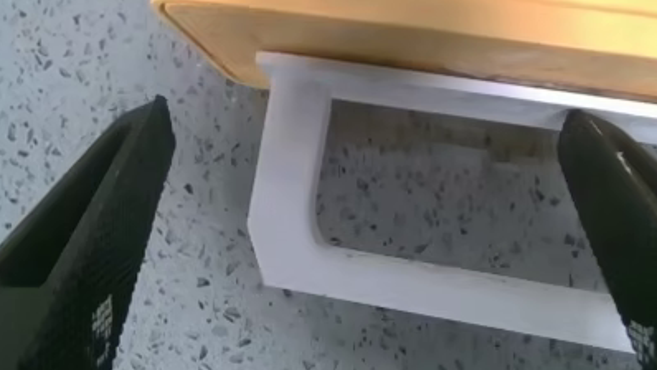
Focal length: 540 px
depth from camera for the surface at [433, 68]
(Unit: centimeters)
around 11.8 cm

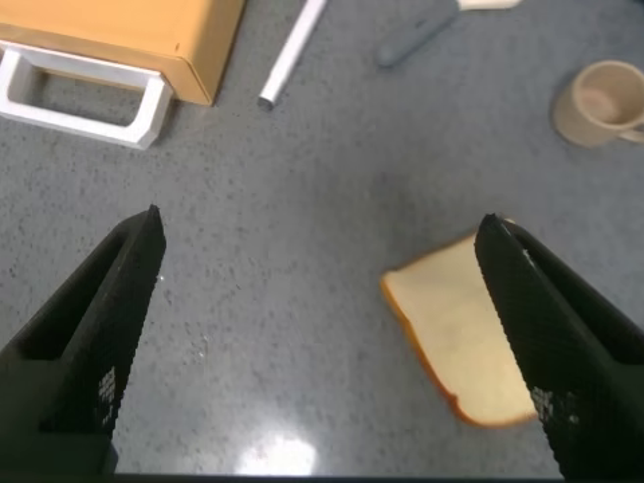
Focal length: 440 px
depth from camera for the surface at [188, 396]
(Unit: centimeters)
around 33.7 cm

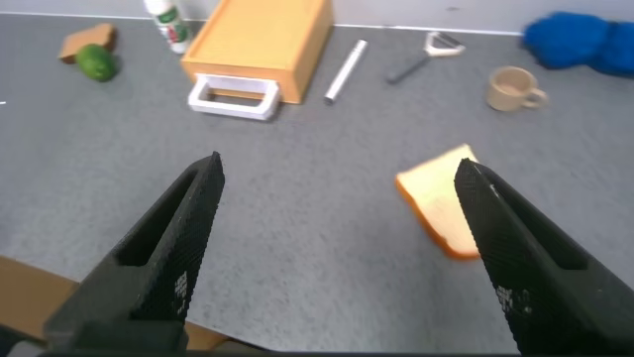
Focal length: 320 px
depth from camera for the surface at [100, 46]
(Unit: centimeters)
around 63.2 cm

